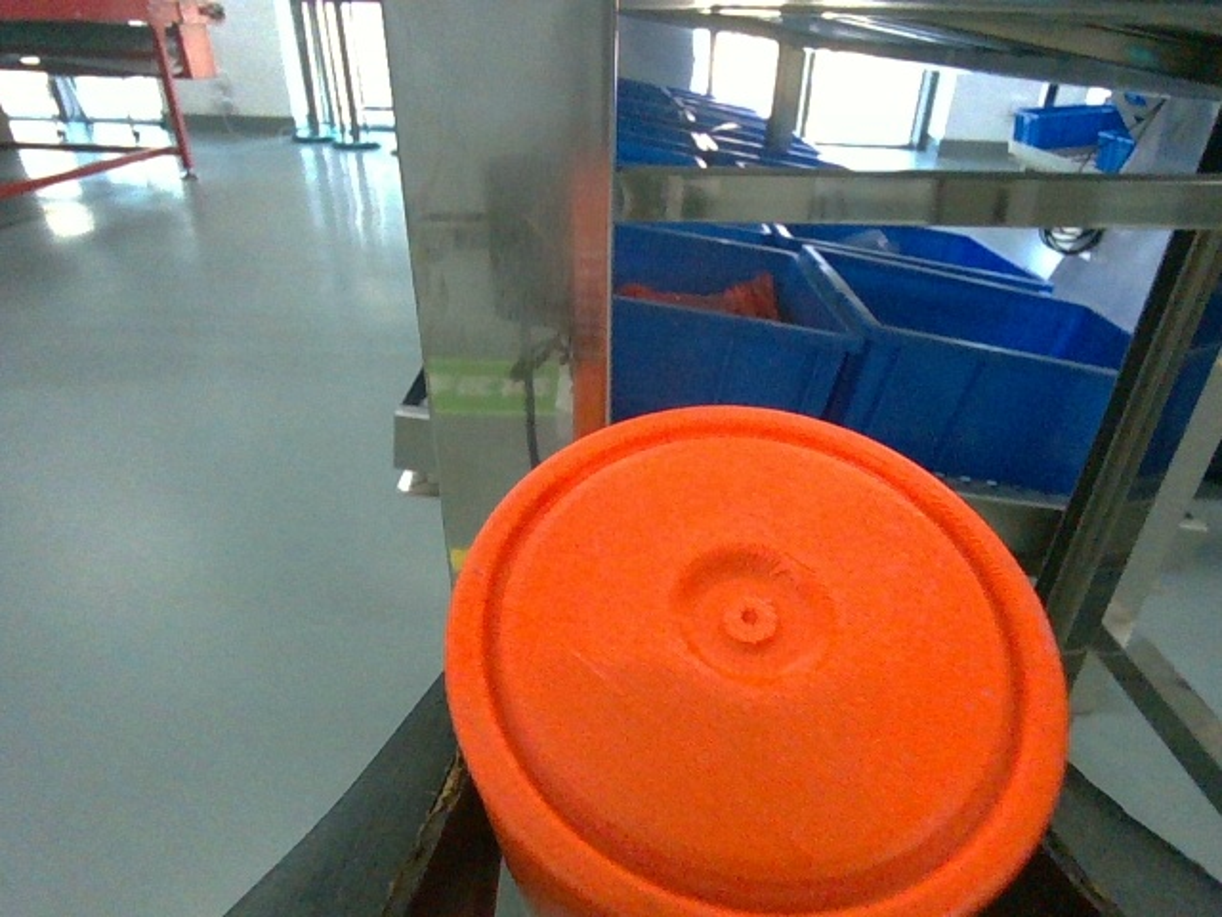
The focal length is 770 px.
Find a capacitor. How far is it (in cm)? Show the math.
Position in the image: (755, 652)
Edges: (445, 661), (1060, 661)
Apparent span = 1060 - 445 = 615 px
Real span ≈ 5.2 cm
Depth = focal length · real span / apparent span = 770 · 5.2 / 615 = 6.5 cm
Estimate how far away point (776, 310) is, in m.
1.065
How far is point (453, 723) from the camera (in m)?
0.064
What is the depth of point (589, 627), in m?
0.065
